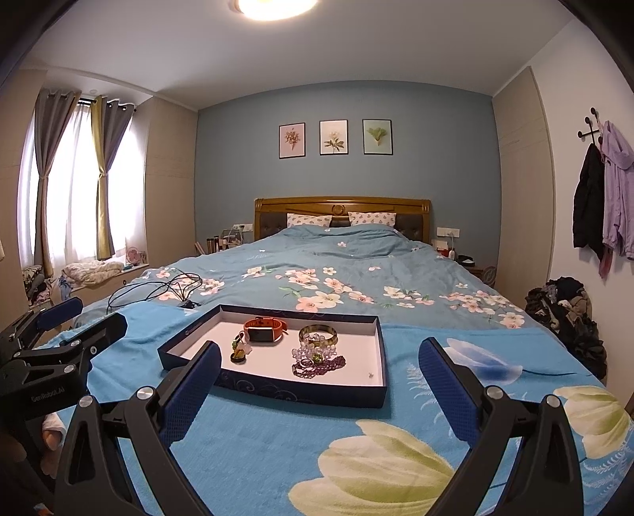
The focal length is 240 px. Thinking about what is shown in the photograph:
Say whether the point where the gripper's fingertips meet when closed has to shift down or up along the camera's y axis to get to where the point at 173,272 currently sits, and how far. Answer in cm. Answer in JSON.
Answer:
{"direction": "up", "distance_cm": 5.0}

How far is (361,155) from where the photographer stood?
2.192 meters

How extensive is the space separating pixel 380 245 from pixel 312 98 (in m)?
1.792

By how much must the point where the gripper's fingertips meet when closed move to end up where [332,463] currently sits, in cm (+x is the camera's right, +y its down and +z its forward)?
(1.1, 12.4, 3.3)

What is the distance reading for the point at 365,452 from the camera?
0.564 feet

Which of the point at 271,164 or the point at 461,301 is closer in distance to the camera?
the point at 461,301

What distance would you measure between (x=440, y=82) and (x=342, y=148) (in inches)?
54.50

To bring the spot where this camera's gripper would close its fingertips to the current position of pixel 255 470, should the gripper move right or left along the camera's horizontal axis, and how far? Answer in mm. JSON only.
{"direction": "left", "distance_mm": 54}

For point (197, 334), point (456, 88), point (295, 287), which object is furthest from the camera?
point (456, 88)

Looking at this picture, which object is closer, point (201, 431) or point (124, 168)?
point (201, 431)

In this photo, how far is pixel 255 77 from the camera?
72.85 inches

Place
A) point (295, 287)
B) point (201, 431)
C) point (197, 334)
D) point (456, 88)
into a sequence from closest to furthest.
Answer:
point (201, 431) → point (197, 334) → point (295, 287) → point (456, 88)

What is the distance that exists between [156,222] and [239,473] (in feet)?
8.917

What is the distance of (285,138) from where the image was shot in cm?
230.3

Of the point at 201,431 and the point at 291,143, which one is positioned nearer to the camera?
the point at 201,431

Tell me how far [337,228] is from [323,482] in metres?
2.050

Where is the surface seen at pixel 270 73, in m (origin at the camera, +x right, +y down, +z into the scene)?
(-0.488, -2.041, 1.808)

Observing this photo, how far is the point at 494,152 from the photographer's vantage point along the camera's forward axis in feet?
5.995

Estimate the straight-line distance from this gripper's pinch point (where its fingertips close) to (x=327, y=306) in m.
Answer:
0.530

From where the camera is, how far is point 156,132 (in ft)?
6.125

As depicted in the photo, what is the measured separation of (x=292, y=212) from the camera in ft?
7.777

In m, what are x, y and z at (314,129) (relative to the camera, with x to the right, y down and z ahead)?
(-0.043, -1.511, 2.221)

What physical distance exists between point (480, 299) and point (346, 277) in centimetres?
55.3

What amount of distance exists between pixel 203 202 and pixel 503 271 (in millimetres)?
3515

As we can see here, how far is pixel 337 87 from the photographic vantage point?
2.039m

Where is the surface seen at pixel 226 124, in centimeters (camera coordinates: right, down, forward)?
(-111.6, -182.3, 239.0)

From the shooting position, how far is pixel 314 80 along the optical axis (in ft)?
6.577
